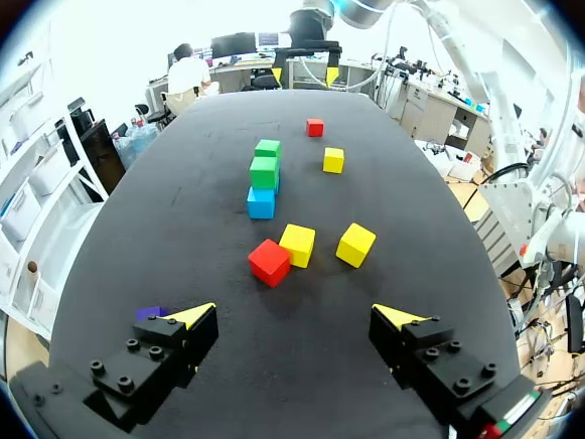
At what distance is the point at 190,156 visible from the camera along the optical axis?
38.2 cm

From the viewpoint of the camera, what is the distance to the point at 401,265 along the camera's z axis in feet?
0.733

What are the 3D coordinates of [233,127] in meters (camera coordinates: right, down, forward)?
(-0.144, -0.227, 0.471)

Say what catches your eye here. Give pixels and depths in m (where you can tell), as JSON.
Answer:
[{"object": "purple cube", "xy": [149, 312]}, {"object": "red cube", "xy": [268, 262], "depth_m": 0.194}]

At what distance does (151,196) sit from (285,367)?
32.3 cm

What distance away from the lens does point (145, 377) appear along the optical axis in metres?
0.037

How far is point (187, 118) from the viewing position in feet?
1.795

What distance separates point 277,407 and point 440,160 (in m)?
2.124

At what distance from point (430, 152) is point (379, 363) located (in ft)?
6.654

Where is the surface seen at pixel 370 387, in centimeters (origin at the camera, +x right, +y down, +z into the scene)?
(7.0, 14.8, 13.6)

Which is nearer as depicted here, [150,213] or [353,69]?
[150,213]

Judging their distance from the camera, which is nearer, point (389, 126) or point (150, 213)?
point (150, 213)

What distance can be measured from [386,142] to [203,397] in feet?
1.784

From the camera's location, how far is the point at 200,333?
0.251 feet

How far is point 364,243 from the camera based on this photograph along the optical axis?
0.209 meters

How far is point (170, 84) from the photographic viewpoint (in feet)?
5.037

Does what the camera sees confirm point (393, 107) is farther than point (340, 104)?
Yes

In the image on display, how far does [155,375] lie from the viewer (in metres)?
0.041
